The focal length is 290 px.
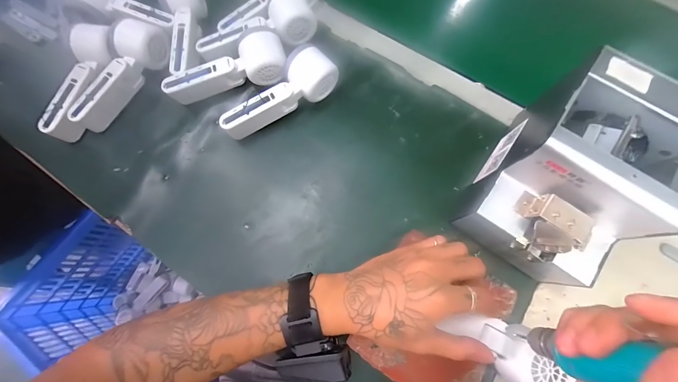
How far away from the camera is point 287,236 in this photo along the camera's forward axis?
362 millimetres

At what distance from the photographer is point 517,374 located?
26.3cm

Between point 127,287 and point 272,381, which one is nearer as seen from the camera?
point 272,381

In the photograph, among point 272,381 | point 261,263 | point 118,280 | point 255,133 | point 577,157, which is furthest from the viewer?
point 118,280

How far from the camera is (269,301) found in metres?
0.273

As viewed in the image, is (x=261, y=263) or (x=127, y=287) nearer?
(x=261, y=263)

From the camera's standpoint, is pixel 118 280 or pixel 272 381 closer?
pixel 272 381

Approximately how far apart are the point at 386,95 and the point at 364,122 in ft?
0.169

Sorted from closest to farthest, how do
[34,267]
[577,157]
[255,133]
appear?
[577,157], [255,133], [34,267]

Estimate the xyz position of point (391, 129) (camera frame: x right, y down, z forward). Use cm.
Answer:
(7.4, -8.6, 39.8)

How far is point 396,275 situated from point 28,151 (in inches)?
19.51

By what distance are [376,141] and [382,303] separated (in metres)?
0.221

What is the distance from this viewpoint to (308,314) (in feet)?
0.850

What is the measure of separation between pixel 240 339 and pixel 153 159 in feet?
0.890

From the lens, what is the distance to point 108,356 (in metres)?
0.252

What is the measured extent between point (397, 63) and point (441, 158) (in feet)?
0.509

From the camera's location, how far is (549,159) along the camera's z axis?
24.8 cm

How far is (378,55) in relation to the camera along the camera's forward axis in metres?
0.421

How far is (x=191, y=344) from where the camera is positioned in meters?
0.258

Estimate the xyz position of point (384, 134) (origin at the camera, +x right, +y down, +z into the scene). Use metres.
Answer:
(0.064, -0.078, 0.397)

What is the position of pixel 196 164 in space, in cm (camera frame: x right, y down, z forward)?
(-19.0, -3.5, 38.0)

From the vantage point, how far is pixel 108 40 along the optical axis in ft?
1.206

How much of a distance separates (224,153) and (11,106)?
31.3cm
